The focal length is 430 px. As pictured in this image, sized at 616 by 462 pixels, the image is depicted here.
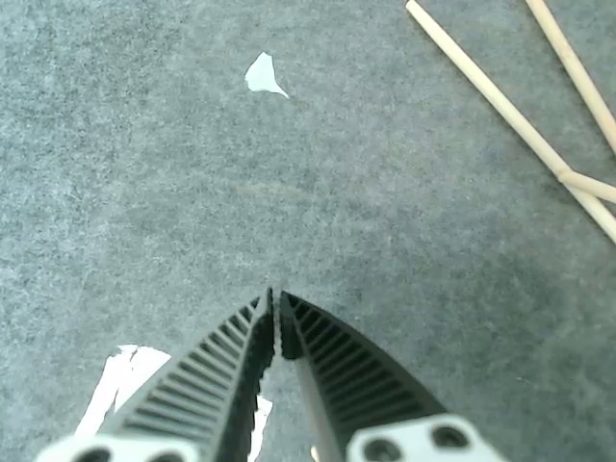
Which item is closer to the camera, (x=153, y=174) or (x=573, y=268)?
(x=573, y=268)

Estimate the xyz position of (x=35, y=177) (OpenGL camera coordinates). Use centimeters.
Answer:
(-12.5, 2.5, -20.1)

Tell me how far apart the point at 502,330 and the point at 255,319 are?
108mm

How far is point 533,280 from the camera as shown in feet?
0.57

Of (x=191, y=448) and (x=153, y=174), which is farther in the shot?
(x=153, y=174)

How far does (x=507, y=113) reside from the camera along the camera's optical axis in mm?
184

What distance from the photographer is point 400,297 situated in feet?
0.58

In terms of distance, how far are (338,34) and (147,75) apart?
3.58 inches

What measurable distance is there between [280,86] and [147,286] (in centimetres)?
10.6

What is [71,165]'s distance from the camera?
0.20 meters

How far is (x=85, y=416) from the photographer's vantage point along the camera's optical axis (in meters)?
0.18

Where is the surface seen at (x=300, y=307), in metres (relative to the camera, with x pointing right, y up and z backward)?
(-0.002, -0.021, -0.123)

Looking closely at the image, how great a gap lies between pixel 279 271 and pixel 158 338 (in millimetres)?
58

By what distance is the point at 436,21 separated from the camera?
0.643ft

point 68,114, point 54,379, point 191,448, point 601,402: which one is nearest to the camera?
point 191,448

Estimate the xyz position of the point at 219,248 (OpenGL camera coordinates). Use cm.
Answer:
(-3.7, -0.7, -18.7)

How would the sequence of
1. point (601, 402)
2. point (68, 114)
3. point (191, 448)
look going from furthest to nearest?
point (68, 114), point (601, 402), point (191, 448)

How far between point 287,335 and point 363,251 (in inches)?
2.86

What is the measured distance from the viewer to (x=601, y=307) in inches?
6.65

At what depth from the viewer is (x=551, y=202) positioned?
0.583 ft

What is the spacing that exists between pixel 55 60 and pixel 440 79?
0.599 ft

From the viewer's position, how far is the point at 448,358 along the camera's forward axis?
171 millimetres

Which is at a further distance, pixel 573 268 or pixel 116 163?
pixel 116 163
